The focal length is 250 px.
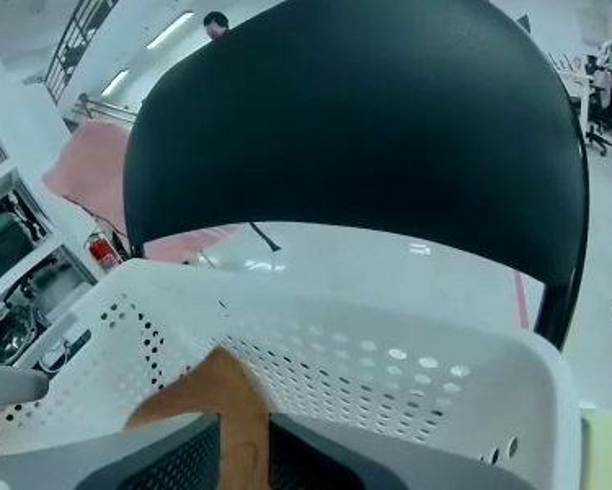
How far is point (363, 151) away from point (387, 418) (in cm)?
18.1

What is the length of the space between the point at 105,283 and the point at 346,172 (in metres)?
0.250

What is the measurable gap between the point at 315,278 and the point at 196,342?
2.900 feet

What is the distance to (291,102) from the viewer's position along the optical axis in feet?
0.566

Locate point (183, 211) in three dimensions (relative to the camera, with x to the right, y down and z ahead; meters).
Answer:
(-0.127, -0.039, 0.242)

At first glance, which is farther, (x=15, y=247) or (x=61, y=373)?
(x=15, y=247)

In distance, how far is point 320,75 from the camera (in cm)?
16.0

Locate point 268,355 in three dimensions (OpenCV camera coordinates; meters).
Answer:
(-0.029, 0.091, 0.190)

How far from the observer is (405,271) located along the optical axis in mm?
1046

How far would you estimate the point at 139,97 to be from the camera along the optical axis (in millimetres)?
4195

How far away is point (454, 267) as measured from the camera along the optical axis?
1.011 metres

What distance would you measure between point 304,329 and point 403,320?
64mm

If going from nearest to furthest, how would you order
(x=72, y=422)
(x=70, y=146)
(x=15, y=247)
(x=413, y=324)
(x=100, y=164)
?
(x=413, y=324) < (x=72, y=422) < (x=70, y=146) < (x=100, y=164) < (x=15, y=247)

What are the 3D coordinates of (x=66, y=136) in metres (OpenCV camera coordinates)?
(-2.870, -1.571, 2.158)

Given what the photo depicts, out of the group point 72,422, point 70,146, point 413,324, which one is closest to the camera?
point 413,324

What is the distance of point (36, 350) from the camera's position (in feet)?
0.428

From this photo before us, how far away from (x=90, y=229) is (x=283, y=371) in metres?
1.629

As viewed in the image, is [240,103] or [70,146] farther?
[70,146]

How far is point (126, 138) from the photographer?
0.563 m

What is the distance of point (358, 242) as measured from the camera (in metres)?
1.292

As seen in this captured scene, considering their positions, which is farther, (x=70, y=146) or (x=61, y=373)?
(x=70, y=146)

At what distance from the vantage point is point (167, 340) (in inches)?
10.13

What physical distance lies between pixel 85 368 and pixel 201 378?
13.0 cm
